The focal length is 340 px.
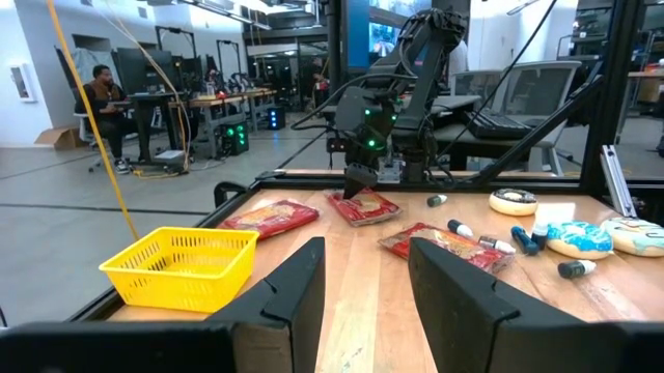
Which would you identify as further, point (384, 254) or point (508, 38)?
point (508, 38)

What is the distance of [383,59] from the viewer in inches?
24.98

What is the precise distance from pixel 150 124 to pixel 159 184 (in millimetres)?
881

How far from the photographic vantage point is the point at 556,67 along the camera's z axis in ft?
5.313

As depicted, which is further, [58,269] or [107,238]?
[107,238]

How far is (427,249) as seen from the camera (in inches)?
3.76

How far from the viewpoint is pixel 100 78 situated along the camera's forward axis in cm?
373.9

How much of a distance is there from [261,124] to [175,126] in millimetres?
1879

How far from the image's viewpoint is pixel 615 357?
37mm

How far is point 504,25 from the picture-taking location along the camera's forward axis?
12.826 ft

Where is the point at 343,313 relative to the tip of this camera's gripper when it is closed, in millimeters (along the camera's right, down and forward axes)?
(0, 117, 262)

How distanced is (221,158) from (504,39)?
3.833m

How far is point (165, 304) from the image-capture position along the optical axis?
0.382 m

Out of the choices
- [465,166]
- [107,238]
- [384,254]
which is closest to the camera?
[384,254]

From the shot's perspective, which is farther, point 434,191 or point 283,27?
point 283,27

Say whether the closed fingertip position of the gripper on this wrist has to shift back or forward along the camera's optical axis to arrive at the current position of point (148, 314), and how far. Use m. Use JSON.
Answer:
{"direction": "forward", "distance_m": 0.271}

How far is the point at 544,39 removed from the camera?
4300 millimetres

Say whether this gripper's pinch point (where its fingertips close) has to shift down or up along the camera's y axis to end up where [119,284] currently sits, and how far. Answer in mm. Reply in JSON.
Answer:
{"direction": "down", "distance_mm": 87}

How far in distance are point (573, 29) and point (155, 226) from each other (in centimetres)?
528.6

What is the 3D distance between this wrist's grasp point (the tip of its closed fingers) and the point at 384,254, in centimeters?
39.3

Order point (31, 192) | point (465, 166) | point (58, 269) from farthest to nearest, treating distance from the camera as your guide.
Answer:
point (31, 192), point (58, 269), point (465, 166)

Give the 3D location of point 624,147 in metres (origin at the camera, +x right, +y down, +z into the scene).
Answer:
(3.444, -0.508, 3.961)

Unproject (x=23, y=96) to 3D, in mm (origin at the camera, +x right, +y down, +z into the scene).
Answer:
(-4479, -1344, 4786)

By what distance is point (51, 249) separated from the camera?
2296 mm

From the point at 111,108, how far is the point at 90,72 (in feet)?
2.769

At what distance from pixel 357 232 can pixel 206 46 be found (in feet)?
17.831

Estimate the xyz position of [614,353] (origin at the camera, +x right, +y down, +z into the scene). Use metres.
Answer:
(0.031, 0.018, 0.037)
